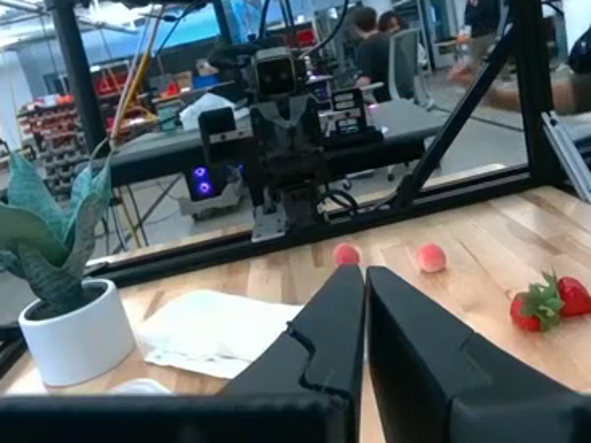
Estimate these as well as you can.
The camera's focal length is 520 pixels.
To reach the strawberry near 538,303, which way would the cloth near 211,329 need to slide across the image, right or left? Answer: right
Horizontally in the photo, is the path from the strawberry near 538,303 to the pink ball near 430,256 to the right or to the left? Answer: left
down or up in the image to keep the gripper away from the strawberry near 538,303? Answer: up
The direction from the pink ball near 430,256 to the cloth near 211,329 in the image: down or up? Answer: down
